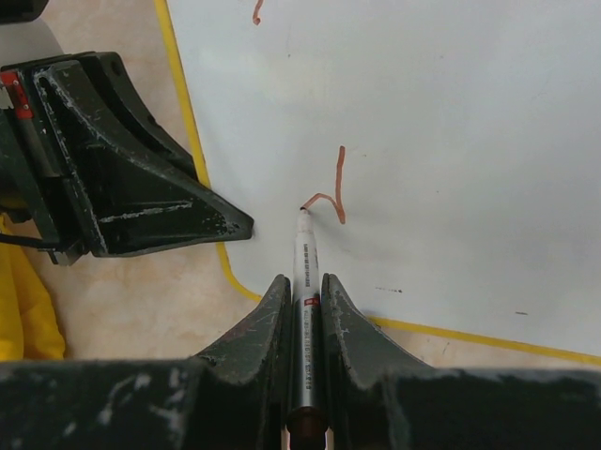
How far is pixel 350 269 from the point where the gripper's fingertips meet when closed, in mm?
84

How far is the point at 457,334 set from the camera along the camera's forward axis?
0.230 m

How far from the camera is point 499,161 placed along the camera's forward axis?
0.549 feet

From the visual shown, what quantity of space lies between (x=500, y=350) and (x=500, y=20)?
193 mm

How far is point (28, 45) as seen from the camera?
0.207 meters

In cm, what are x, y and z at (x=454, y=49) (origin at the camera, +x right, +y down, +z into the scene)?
(5.8, -6.6, 14.9)

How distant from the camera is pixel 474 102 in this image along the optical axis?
157 millimetres

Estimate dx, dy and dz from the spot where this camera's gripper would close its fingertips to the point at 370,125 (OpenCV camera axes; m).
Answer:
(0.027, -0.065, 0.029)

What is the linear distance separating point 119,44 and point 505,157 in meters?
0.405

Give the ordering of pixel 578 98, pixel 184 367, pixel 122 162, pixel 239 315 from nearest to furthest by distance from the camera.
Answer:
pixel 184 367, pixel 578 98, pixel 122 162, pixel 239 315

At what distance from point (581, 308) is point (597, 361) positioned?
4.0cm

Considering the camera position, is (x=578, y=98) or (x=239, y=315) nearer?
(x=578, y=98)

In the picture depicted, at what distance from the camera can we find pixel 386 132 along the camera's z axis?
0.581 feet

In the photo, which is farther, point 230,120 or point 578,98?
point 230,120

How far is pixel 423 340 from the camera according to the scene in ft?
0.852

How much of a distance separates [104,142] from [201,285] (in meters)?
0.142

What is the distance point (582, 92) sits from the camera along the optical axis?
0.468 feet

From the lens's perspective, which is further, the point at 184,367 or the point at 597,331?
the point at 597,331

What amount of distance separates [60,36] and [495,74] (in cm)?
47.4

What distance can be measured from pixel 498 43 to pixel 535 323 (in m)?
0.145

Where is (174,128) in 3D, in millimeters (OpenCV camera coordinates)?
(-112, -86, 368)

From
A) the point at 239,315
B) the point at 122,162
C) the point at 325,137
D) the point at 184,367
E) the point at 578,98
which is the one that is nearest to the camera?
the point at 184,367

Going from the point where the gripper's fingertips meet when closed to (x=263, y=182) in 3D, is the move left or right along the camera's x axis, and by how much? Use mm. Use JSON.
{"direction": "left", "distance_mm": 23}

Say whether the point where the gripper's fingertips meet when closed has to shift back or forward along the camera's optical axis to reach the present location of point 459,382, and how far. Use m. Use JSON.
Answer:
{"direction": "back", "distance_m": 0.117}

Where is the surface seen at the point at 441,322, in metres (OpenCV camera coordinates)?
(0.082, 0.057, 0.229)

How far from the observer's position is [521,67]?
0.476ft

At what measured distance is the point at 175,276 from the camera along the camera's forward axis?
1.055 ft
